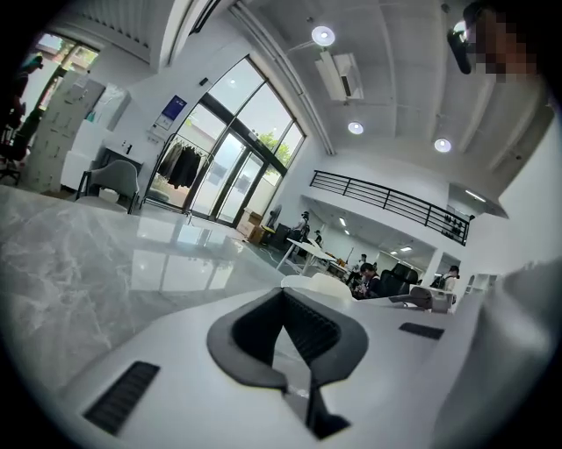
depth offset the point at column 342, row 149 relative to the point at column 308, row 106: 1.62m.
measured depth of the point at column 373, row 210: 4.00m.
the point at column 329, row 149 z distance from camera: 5.15m.
farthest of the point at column 370, row 255 and the point at column 236, row 174: The point at column 370, row 255.
distance between the point at column 236, row 174 and the point at column 373, row 210: 4.55m.
viewer distance to the point at column 294, row 138: 4.55m.
